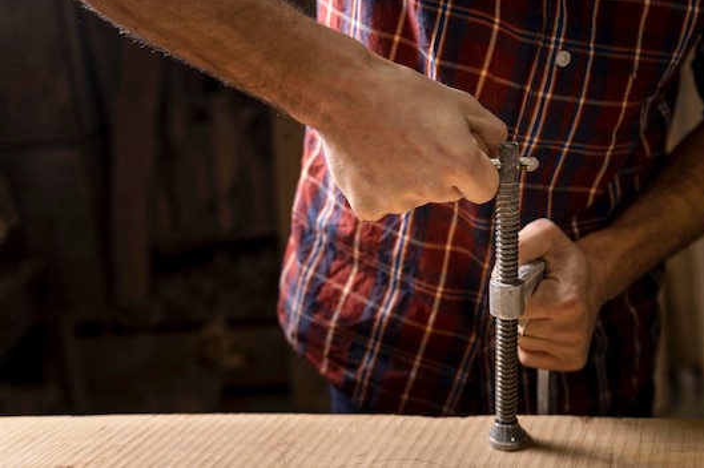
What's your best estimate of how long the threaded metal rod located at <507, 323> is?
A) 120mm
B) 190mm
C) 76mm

B)

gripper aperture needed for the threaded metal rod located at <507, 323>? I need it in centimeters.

1.9cm

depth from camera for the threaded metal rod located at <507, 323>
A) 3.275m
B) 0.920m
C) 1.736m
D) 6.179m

B)

